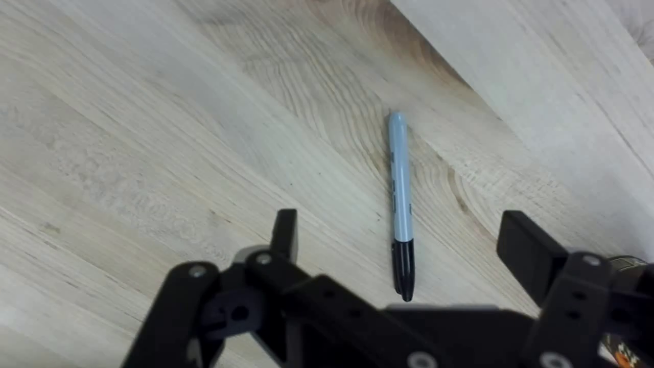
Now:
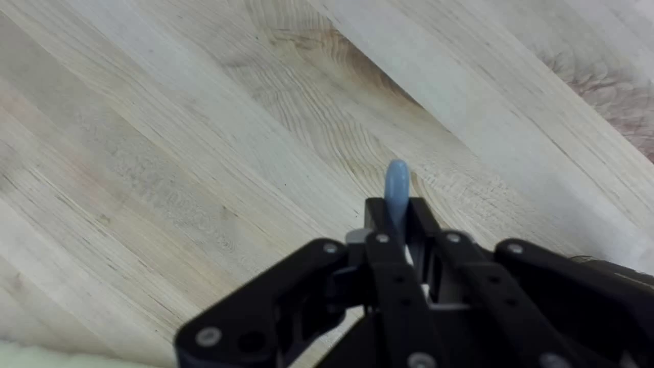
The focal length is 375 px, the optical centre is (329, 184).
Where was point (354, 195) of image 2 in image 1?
[377, 196]
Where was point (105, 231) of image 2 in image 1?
[55, 243]
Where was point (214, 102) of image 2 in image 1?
[189, 76]
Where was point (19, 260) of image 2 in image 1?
out of view
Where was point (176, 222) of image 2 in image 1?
[150, 231]
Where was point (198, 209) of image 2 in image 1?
[178, 215]
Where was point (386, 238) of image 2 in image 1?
on the gripper
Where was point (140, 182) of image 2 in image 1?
[95, 183]
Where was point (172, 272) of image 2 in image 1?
[151, 287]
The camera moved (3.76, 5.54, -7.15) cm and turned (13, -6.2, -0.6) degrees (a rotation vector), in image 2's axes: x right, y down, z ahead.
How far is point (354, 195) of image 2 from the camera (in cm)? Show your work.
Same point in image 1: (377, 196)
Lens distortion: small
With the camera's turn undone = (377, 196) rotated by (-13, 6.2, 0.6) degrees = (421, 285)
Disparity in y = 285 − 195 = 90 px
Pixels from centre = 285 − 184 = 101 px
Depth = (focal length × move down − pixels from centre × move ahead) ÷ disparity = (375 × 5.54 − 101 × (-7.15)) ÷ 90 = (2077.5 − (-722.15)) ÷ 90 = 2799.65 ÷ 90 = 31.1 cm
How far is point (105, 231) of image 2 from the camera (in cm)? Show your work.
Same point in image 1: (55, 243)
Lens distortion: small
With the camera's turn undone = (55, 243) rotated by (-13, 6.2, 0.6) degrees = (98, 325)
Disparity in y = 325 − 231 = 94 px
Pixels from centre = 325 − 184 = 141 px
Depth = (focal length × move down − pixels from centre × move ahead) ÷ disparity = (375 × 5.54 − 141 × (-7.15)) ÷ 94 = (2077.5 − (-1008.15)) ÷ 94 = 3085.65 ÷ 94 = 32.8 cm
